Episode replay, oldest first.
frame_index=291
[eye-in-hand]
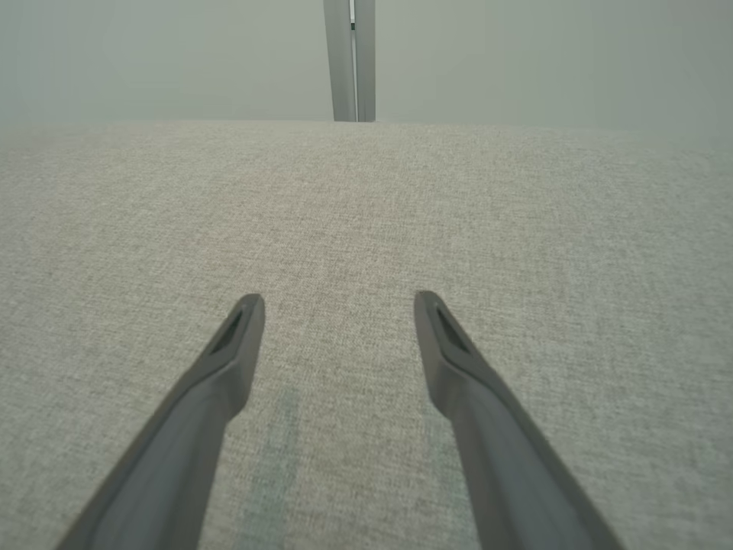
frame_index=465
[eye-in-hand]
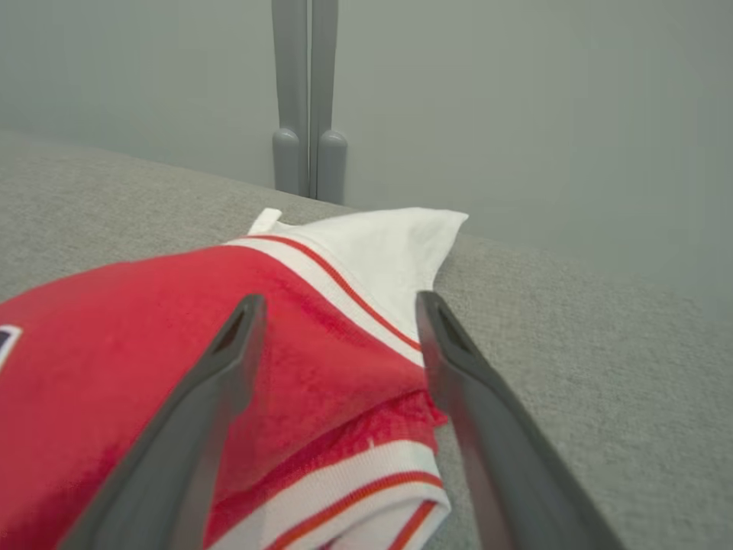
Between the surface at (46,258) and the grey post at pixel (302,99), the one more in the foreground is the surface at (46,258).
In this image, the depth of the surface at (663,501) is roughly 6.0 inches.
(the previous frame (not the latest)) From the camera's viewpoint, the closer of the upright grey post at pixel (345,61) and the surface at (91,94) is the upright grey post at pixel (345,61).
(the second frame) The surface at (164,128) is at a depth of 20.1 inches.
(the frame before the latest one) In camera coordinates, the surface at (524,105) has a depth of 22.7 inches.
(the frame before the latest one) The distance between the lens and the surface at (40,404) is 4.8 inches.
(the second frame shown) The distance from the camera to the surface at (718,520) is 6.0 inches.
